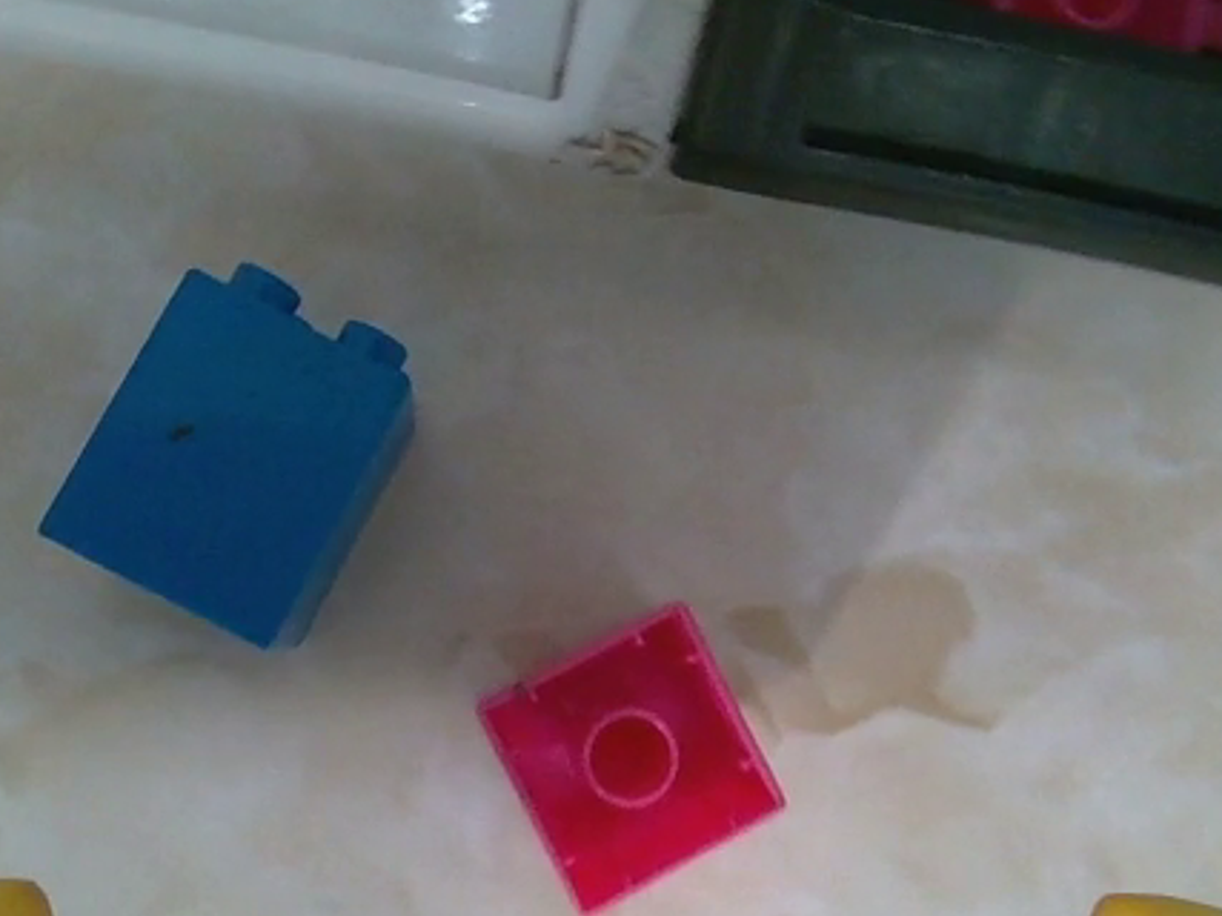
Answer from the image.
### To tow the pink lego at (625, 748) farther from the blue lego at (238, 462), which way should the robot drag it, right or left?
right

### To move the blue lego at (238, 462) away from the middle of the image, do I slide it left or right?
left

